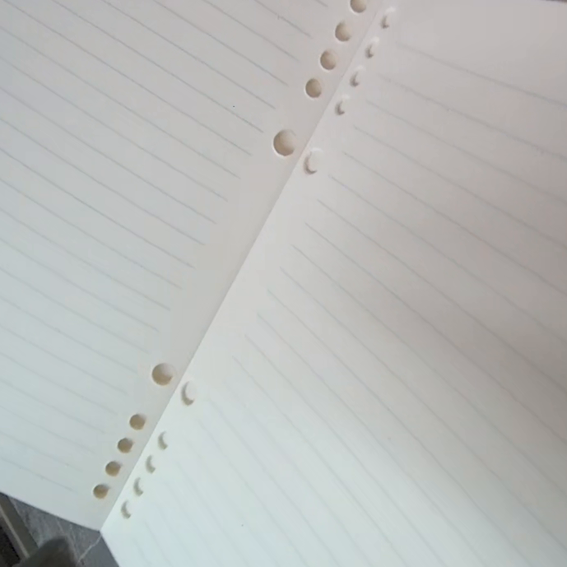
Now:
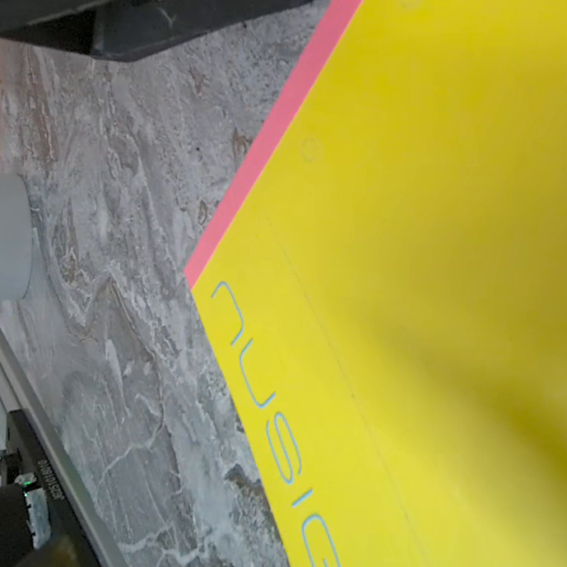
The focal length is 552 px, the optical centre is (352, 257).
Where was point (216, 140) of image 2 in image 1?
hidden
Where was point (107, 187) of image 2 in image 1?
hidden
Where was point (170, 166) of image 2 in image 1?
hidden
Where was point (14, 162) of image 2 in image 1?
out of view
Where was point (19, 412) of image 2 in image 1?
out of view
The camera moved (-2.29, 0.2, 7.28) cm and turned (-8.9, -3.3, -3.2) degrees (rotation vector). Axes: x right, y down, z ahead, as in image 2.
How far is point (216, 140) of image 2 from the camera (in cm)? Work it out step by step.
Match in image 1: hidden, so can't triangulate
Depth by eye ~ 20.5 cm
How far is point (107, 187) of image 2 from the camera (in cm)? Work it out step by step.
Match in image 1: hidden, so can't triangulate
Depth by eye ~ 29.0 cm
